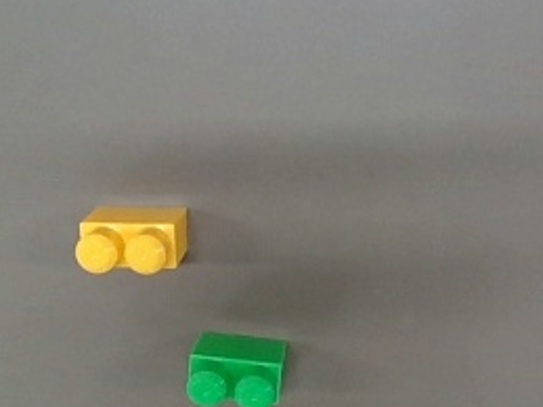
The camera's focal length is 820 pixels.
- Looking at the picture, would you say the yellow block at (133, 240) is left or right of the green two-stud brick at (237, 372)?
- Left
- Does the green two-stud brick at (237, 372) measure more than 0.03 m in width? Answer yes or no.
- Yes
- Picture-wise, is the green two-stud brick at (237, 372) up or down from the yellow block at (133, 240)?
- Down
